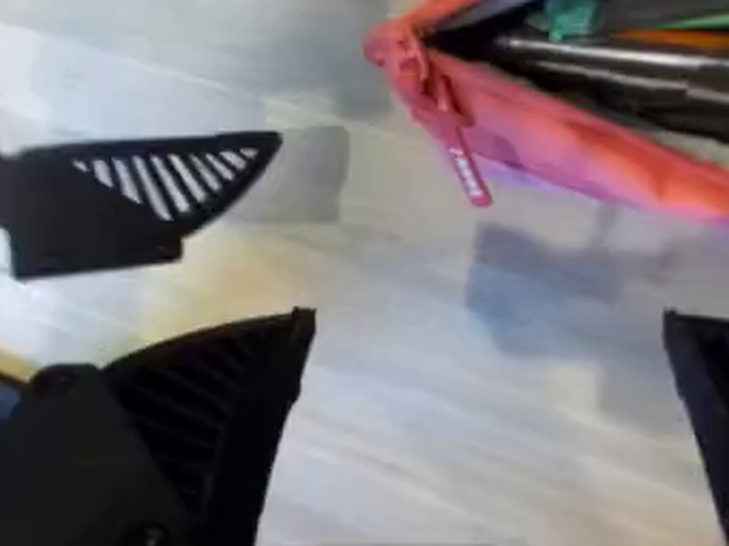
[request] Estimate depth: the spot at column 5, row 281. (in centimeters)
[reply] Close to 47.4 cm.
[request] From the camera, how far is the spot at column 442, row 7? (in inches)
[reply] Its depth is about 9.2 in.
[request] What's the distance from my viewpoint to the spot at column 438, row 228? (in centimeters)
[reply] Around 35.1 cm.
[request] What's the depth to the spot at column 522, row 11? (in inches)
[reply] Depth: 10.7 in.
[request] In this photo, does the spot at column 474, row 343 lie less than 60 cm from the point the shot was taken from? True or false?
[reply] True.
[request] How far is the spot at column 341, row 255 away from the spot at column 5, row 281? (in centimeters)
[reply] approx 21.3 cm
